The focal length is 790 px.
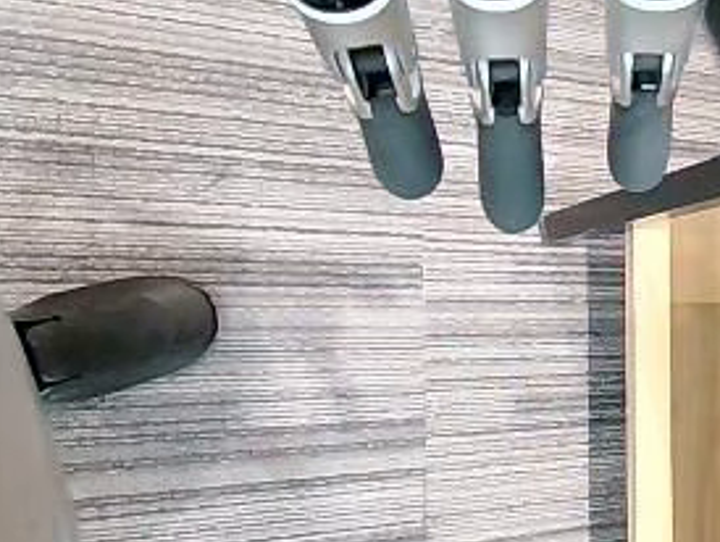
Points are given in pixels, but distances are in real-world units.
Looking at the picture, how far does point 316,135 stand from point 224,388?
0.178m

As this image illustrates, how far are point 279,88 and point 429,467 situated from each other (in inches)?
11.01

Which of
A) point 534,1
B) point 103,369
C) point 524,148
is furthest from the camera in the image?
point 103,369

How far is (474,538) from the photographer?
22.56 inches

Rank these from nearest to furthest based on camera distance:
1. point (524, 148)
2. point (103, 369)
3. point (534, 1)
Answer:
1. point (534, 1)
2. point (524, 148)
3. point (103, 369)

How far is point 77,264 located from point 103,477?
0.426 ft

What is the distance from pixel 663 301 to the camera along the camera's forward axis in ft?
1.678

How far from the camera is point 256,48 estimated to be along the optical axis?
1.826 ft

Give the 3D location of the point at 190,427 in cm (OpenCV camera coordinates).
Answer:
(-10.4, 10.0, 53.4)

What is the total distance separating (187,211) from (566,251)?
0.272 metres

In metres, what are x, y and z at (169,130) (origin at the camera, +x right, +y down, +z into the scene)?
(-0.114, -0.086, 0.542)

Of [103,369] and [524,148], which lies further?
[103,369]

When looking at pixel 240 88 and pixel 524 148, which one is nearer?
pixel 524 148

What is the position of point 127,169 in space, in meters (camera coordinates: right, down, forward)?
(-0.137, -0.060, 0.537)

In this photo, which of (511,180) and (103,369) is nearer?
(511,180)

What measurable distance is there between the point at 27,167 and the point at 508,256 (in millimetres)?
310

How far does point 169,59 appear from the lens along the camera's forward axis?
544 millimetres

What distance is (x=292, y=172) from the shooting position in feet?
1.830

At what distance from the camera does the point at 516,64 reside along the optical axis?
136 millimetres

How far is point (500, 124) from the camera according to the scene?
0.150 m

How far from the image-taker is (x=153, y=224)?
0.538 m

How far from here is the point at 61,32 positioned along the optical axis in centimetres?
53.3
